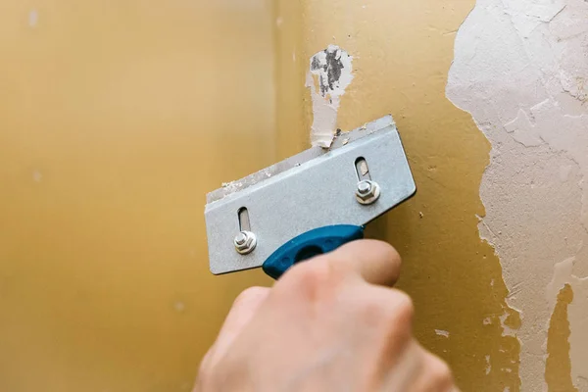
est. distance the silver metal plate at (307, 194) to the blue rubber handle at (310, 247) - 2.7 cm
the silver metal plate distance from viewpoint - 34.8 cm
depth reading for the spot at (415, 95) - 36.4 cm
